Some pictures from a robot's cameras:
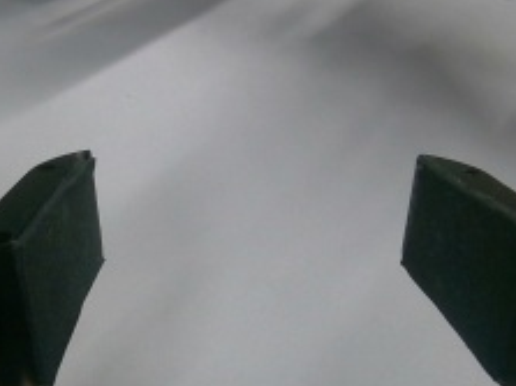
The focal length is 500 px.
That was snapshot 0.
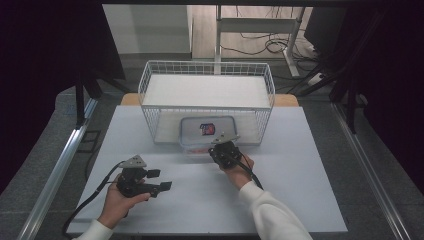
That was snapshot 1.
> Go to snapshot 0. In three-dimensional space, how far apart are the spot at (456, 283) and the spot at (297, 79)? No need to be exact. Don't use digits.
Seventeen centimetres.
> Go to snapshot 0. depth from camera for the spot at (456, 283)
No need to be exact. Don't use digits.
Ten centimetres.
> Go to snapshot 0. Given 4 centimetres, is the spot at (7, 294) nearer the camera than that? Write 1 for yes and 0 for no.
0
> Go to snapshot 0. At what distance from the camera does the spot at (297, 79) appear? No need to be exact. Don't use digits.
Twenty-four centimetres.
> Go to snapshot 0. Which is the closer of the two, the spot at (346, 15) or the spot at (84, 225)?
The spot at (84, 225).
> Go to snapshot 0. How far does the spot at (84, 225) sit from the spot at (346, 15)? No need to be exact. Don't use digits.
Twenty-three centimetres.
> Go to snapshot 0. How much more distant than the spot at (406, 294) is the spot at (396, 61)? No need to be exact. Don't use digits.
Eight centimetres.
